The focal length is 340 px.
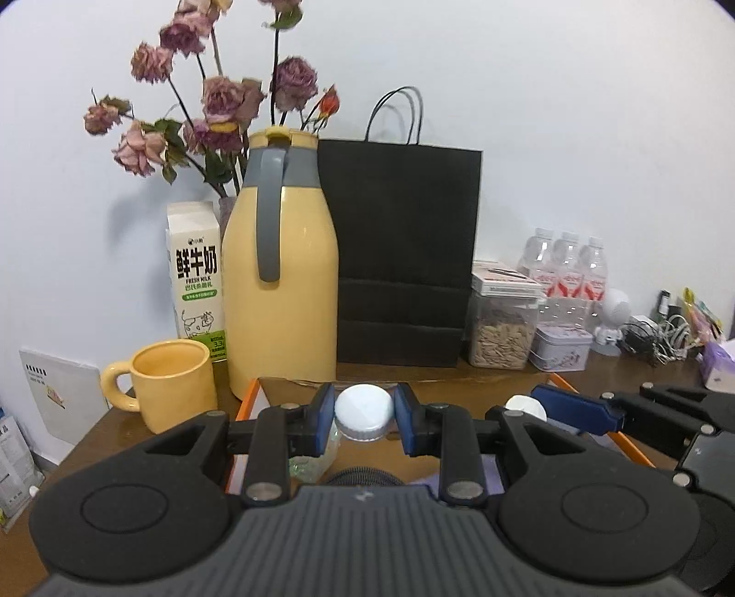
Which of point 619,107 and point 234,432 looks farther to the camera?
point 619,107

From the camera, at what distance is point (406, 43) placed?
1.531ft

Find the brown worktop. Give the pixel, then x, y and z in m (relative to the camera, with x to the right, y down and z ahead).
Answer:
(115, 436), at (-0.275, 0.142, 0.284)

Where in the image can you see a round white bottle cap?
[364, 412]

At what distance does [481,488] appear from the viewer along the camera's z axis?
0.193 feet

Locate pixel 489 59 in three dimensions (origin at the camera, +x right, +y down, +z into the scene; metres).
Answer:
(0.224, -0.447, 0.470)

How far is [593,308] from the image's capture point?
56.2cm

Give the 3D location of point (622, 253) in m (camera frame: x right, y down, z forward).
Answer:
(0.553, -0.115, 0.580)

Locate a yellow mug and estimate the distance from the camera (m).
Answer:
(168, 385), 0.288 m

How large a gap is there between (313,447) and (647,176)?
2.733 feet

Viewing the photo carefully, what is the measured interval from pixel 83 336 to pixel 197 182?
50.9cm

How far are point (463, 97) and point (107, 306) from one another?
84.7cm

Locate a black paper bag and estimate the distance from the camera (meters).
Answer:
(400, 257), 0.480 meters

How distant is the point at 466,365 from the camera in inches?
20.53

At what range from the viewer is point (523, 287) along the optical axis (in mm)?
444

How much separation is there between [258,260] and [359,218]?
0.675 feet

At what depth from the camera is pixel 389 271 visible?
48.6 centimetres

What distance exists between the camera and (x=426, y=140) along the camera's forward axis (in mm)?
527

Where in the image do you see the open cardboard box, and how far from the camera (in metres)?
[251,398], 0.279 metres

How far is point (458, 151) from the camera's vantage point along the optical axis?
0.425 m

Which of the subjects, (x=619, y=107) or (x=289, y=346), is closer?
(x=289, y=346)

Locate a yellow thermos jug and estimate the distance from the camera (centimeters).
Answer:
(283, 294), 33.9 centimeters

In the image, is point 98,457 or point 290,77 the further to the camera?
point 290,77
